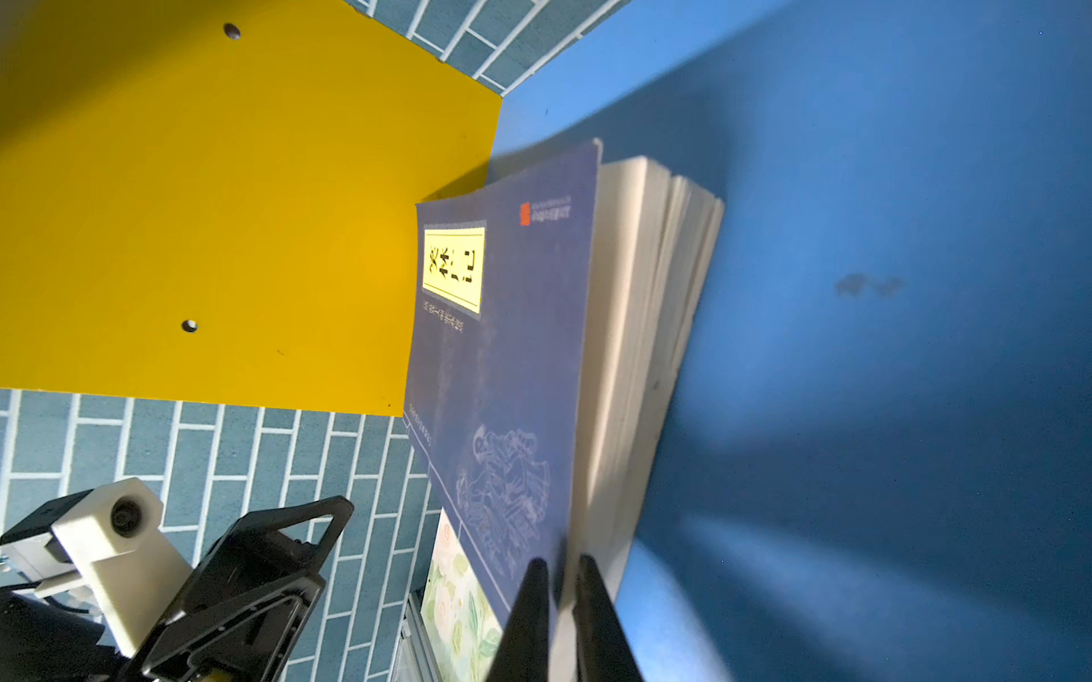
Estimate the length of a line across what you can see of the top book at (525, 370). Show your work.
Actual size ~ 13.3 cm
Opposite edges: (471, 565), (589, 142)
Apparent size = sqrt((589 - 471)**2 + (565 - 142)**2) = 439 px
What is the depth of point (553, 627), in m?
0.089
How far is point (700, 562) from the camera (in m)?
0.094
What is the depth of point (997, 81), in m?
0.063
